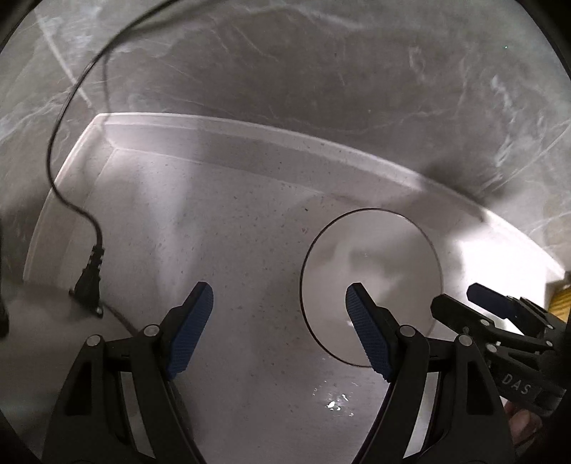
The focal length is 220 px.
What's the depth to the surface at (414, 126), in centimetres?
13.3
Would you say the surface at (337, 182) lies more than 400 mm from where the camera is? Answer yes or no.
No.
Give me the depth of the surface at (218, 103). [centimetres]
17.0
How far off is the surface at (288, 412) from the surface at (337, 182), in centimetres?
23.5
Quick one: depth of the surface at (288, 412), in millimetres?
166
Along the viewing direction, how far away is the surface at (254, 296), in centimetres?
20.6
